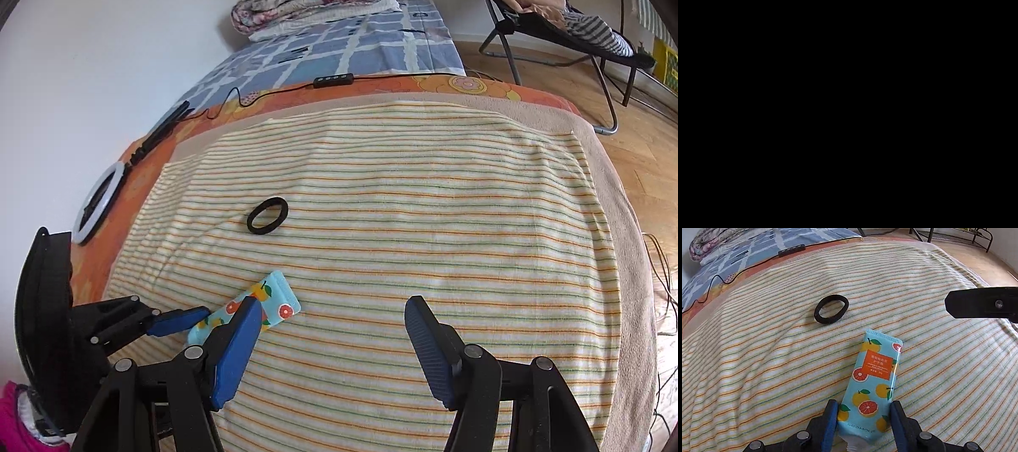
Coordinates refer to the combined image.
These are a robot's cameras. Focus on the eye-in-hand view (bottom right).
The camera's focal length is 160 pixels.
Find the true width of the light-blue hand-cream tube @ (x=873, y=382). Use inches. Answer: 1.4in
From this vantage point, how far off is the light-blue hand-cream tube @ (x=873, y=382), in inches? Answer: 4.9in
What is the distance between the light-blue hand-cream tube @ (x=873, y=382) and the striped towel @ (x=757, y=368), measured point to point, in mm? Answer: 110mm
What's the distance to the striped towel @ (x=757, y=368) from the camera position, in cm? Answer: 13.1cm
